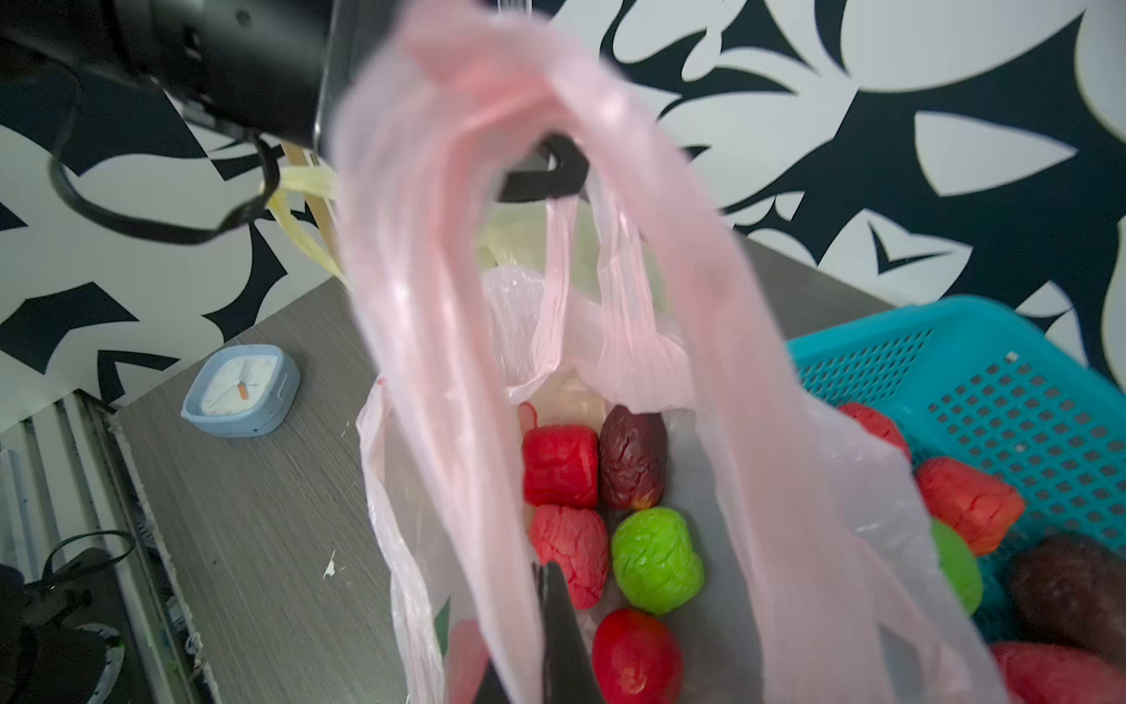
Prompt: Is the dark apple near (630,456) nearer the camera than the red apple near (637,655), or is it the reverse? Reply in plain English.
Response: The red apple.

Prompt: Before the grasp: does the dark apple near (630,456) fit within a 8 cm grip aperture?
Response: Yes.

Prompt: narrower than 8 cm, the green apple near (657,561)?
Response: Yes.

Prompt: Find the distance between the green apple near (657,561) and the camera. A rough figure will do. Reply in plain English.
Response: About 25 cm from the camera.

